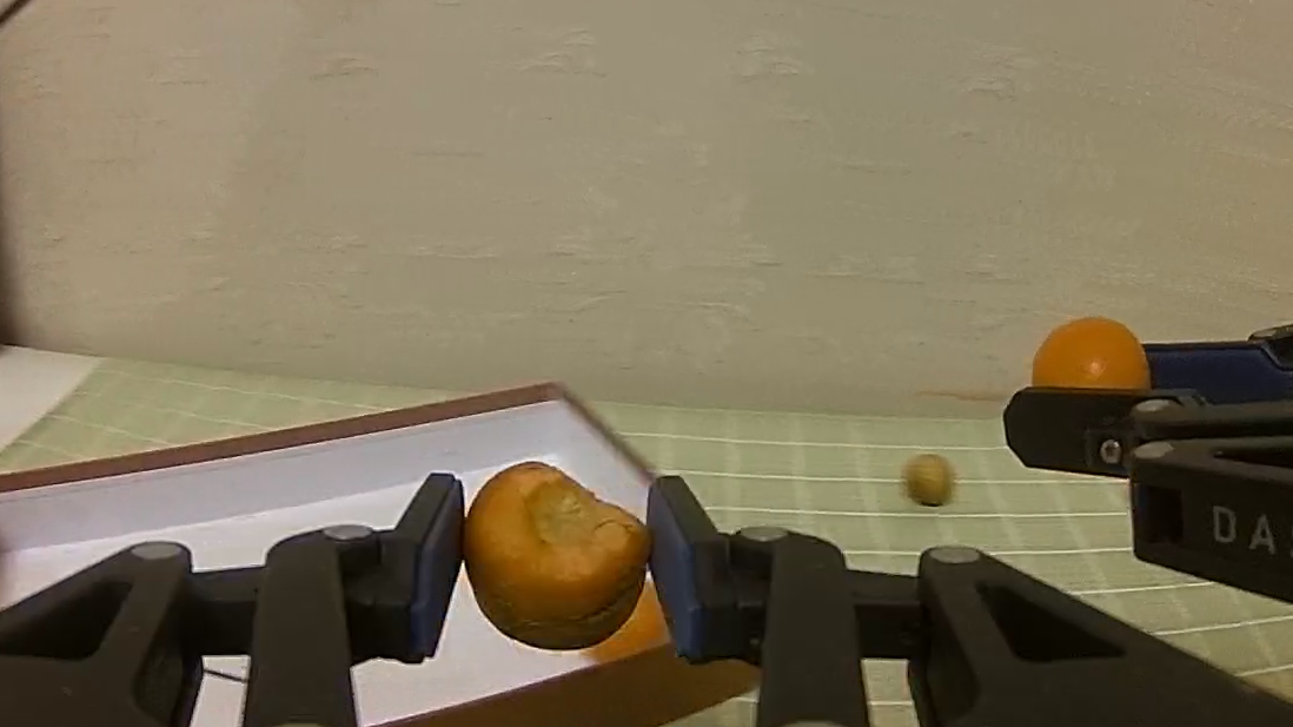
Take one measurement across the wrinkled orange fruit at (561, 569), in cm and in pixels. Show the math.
True size ≈ 3.0 cm
Edges: (468, 513), (633, 613)
Apparent size = √((633 - 468)² + (613 - 513)²) = 193 px
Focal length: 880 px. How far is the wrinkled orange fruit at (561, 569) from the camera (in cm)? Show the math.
Depth = focal length × true size / apparent size = 880 × 3.0 / 193 = 13.7 cm
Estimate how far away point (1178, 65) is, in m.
0.443
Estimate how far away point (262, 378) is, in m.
0.573
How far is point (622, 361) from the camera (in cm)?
56.8
